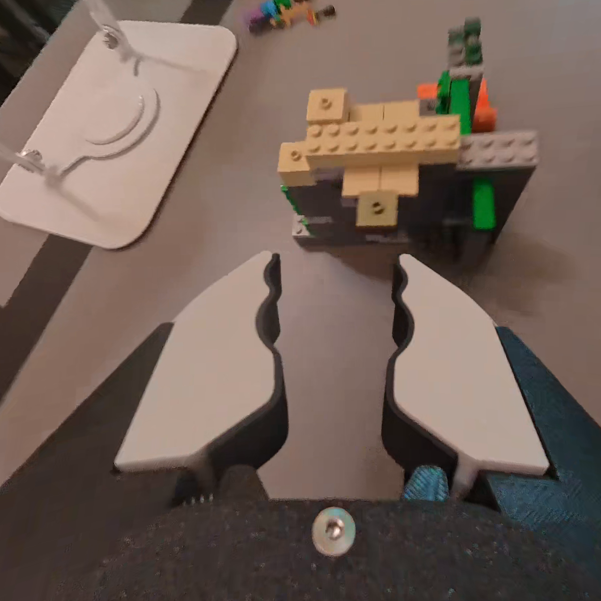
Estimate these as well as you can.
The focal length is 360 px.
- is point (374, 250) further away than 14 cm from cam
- yes
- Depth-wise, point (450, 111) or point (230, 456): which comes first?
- point (230, 456)
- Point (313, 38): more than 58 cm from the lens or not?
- no
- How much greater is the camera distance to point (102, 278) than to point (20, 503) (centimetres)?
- ~23.3 cm
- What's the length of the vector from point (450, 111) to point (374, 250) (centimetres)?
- ~9.3 cm
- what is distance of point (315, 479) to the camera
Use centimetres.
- ~21.2 cm
